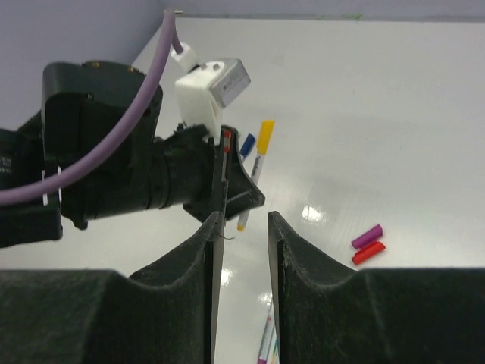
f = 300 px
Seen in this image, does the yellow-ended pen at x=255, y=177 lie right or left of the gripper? Right.
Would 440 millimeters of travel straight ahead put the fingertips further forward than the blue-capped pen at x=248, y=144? Yep.
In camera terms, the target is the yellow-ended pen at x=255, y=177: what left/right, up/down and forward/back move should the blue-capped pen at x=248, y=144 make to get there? Right 8 millimeters; down 59 millimeters; back 134 millimeters.
